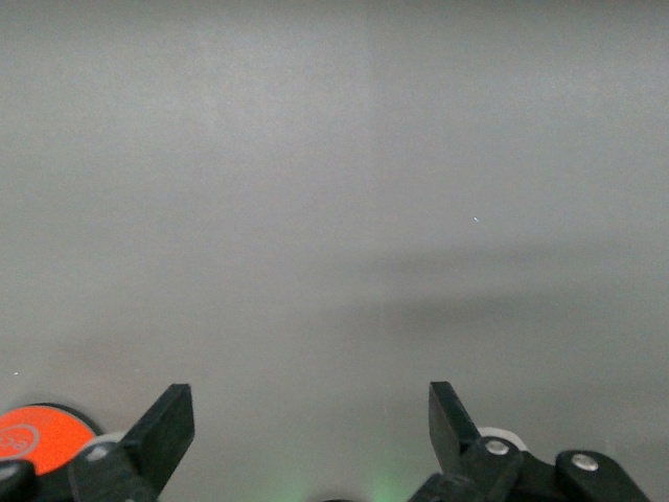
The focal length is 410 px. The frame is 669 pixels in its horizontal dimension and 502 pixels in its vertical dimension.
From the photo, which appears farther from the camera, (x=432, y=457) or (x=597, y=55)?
(x=432, y=457)

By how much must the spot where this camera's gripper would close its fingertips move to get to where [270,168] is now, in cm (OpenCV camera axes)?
(-8.0, -17.8, 37.8)

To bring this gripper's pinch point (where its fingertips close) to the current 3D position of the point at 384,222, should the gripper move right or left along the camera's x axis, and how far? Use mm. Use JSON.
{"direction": "right", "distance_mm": 74}

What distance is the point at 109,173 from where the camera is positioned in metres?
0.540

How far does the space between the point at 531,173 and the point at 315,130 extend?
0.977 ft

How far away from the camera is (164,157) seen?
1.760 ft

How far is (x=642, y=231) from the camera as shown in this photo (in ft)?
1.861

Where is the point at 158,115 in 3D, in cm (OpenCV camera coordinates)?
(-23.4, -18.2, 52.5)

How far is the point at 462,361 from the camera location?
23.92 inches

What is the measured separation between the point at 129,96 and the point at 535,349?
26.37 inches

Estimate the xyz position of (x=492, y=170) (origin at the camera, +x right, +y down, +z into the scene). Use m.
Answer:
(0.210, -0.114, 0.546)

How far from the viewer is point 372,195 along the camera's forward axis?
55.1 cm

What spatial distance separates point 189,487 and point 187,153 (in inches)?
20.71

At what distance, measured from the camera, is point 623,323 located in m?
0.596

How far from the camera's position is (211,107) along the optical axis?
0.523 meters

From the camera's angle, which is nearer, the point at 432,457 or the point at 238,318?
the point at 238,318

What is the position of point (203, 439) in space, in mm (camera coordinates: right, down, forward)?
(-211, 289, 631)

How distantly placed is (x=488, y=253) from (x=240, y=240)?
1.143 ft

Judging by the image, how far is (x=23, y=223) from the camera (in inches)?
21.74

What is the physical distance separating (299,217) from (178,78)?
0.768 feet

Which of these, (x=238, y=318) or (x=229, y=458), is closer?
(x=238, y=318)

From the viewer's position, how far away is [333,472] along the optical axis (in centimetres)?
64.9

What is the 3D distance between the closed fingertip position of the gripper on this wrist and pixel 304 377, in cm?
46.4

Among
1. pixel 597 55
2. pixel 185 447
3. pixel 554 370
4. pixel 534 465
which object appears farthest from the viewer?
pixel 554 370

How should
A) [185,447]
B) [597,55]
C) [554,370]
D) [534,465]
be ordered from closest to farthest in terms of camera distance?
[534,465] < [185,447] < [597,55] < [554,370]

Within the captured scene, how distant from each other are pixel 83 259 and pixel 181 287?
14.1 centimetres

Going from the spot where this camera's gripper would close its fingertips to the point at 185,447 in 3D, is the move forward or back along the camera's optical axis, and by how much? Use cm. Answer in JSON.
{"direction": "back", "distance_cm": 2.2}
